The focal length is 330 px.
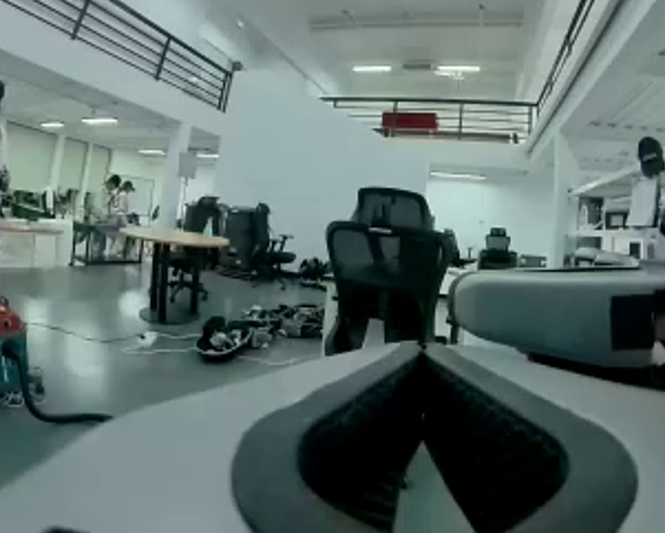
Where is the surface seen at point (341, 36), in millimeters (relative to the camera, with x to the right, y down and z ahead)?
(-22, -5897, 7438)

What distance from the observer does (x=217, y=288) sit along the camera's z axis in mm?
4516

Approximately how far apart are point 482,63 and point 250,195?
22.892ft

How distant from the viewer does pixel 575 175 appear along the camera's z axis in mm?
3029

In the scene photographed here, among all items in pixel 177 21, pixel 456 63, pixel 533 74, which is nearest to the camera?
pixel 177 21

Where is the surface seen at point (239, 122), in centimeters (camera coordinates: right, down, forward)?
(-178.9, -253.2, 582.6)

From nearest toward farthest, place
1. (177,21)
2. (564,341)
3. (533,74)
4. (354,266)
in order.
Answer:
(564,341)
(354,266)
(177,21)
(533,74)

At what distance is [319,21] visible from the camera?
274.30 inches

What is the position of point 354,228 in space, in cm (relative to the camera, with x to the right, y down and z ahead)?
(8.4, -14.6, 132.1)

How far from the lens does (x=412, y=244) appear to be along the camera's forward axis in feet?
4.02

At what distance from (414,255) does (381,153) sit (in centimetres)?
413.5

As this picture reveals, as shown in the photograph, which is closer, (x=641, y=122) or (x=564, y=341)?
(x=564, y=341)

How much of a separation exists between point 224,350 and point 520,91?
29.764 feet

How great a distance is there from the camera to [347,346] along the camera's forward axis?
4.816 feet

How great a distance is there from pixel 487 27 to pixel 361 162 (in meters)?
4.75

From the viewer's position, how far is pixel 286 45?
7.14 meters

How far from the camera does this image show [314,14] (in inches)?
262.92

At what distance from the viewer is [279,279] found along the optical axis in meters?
5.46

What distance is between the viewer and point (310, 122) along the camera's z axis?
208.50 inches

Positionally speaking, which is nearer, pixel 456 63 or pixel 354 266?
pixel 354 266

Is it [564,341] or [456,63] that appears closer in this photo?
[564,341]

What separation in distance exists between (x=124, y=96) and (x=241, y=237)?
2.72 m

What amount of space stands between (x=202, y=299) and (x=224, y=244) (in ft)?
3.60
